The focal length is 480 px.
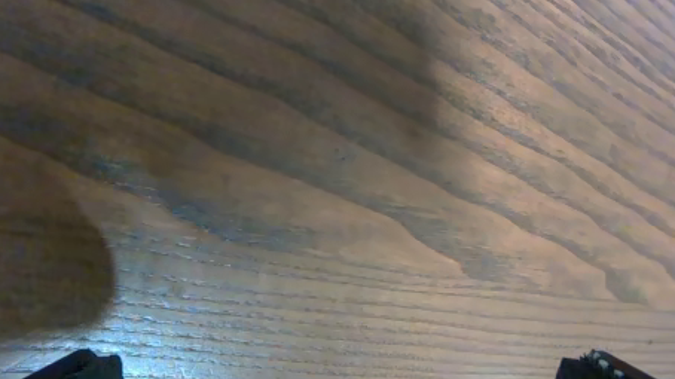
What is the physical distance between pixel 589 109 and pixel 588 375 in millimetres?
118

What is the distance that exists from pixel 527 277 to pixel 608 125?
2.63 inches

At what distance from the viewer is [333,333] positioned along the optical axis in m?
0.14

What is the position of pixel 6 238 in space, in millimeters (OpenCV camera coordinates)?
(-68, 10, 99)

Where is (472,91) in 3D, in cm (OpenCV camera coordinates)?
(4.2, -3.0, 15.0)

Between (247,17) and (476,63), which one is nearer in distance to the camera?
(247,17)

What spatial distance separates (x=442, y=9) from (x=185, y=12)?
2.86 inches

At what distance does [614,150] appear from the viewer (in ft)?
0.61

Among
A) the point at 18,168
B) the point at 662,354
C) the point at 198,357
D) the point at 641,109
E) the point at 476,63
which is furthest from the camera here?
the point at 662,354

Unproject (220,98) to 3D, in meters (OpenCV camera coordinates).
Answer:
(-0.028, -0.021, 0.116)

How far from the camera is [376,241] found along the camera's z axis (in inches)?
5.56

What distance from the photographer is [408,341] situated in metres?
0.15

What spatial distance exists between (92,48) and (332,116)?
5.8cm

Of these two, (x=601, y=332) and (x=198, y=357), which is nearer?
(x=198, y=357)

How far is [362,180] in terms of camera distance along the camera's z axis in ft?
0.45

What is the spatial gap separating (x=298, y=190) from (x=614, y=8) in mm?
138

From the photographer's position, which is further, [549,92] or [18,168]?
[549,92]

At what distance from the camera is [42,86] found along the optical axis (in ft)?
0.32

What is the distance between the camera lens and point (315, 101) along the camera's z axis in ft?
0.42

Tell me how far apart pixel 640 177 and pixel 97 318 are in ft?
0.67

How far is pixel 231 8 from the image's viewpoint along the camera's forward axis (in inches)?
4.48

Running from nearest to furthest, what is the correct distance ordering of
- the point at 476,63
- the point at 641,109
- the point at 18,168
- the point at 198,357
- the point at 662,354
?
the point at 18,168, the point at 198,357, the point at 476,63, the point at 641,109, the point at 662,354

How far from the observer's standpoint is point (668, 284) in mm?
220
